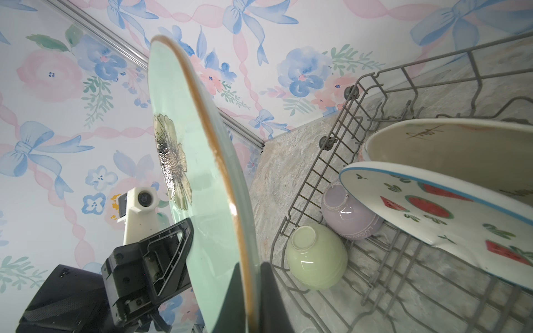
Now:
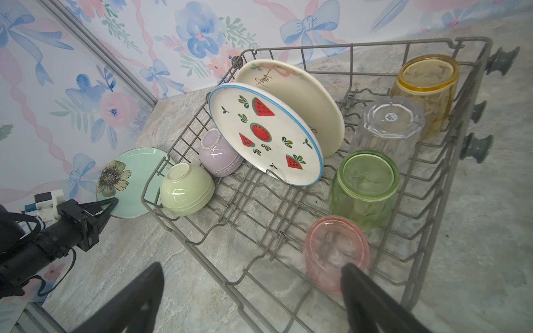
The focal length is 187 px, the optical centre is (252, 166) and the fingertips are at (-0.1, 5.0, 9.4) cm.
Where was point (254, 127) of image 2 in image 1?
[414, 199]
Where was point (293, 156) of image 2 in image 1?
[509, 246]
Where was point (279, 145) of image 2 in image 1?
[472, 228]
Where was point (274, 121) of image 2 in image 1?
[468, 206]
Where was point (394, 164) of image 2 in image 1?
out of view
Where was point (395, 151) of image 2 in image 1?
out of view
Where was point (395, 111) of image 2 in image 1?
out of view
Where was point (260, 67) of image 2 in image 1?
[421, 124]
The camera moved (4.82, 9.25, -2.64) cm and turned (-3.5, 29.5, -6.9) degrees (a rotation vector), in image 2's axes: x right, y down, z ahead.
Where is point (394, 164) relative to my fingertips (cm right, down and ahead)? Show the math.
In image 1: out of view, so can't triangulate
Depth ≈ 21.0 cm
Right of the camera = (x - centre x) × depth / focal length = (394 - 252) × 21.0 / 187 = 15.9 cm
Down from the camera = (y - centre y) × depth / focal length = (164 - 166) × 21.0 / 187 = -0.2 cm
Offset = (right, down, depth) - fingertips = (15.9, -0.2, 21.0) - (-0.1, 5.0, 9.4) = (16.0, -5.2, 11.6) cm
Would the fingertips close on that exact spot? no
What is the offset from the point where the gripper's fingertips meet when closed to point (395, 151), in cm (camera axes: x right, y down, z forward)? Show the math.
In image 1: out of view, so can't triangulate
Depth ≈ 23.9 cm
Right of the camera ≈ 18.4 cm
Down from the camera ≈ -1.8 cm
Offset = (right, down, depth) - fingertips = (18.4, -1.8, 23.9) - (-0.1, 5.0, 9.4) = (18.5, -6.8, 14.5) cm
Would the fingertips close on that exact spot? no
